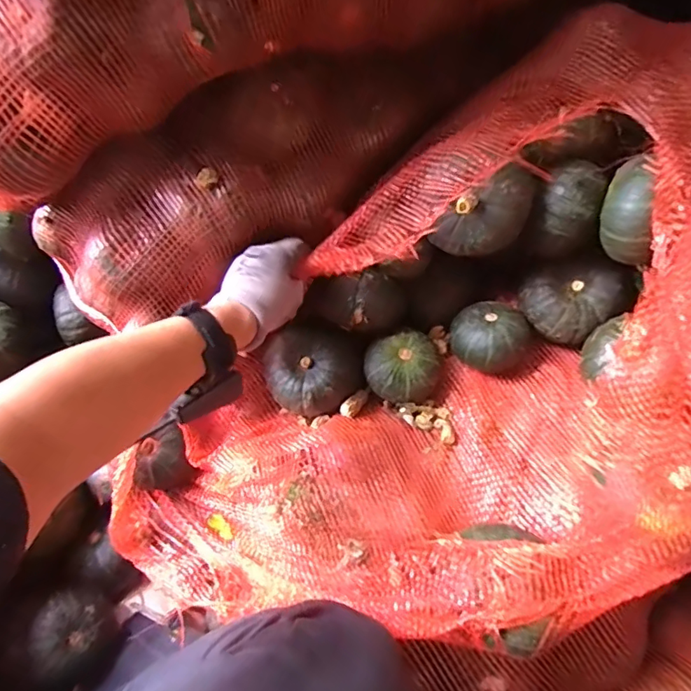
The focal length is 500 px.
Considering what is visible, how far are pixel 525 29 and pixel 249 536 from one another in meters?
0.606

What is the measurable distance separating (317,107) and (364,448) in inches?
13.74

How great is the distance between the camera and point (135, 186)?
18.59 inches

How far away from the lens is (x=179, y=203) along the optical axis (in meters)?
0.460

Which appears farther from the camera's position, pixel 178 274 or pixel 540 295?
pixel 540 295

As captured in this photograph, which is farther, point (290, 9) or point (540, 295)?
point (540, 295)

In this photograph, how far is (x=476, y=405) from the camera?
551 millimetres

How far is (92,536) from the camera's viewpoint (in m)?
0.583

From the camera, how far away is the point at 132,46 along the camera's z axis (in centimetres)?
39.5

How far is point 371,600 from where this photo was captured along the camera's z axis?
45.1 centimetres

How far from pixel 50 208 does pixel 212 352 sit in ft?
0.894

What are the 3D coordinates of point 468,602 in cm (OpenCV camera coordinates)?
(9.6, 20.5, 41.1)

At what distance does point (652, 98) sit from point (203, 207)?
1.399 feet

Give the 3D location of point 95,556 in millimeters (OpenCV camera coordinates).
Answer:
(-298, 251, 571)

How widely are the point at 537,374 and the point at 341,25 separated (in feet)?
1.323

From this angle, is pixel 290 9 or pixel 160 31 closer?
pixel 160 31

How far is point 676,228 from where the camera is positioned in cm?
44.1

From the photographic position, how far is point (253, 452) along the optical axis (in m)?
0.556

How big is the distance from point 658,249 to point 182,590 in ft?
1.774

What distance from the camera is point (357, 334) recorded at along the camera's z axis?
0.570 m

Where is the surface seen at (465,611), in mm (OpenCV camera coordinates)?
(93, 211, 409)

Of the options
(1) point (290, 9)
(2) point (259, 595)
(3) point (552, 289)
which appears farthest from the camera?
(3) point (552, 289)

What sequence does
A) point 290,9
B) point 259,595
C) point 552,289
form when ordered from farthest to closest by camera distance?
point 552,289
point 259,595
point 290,9
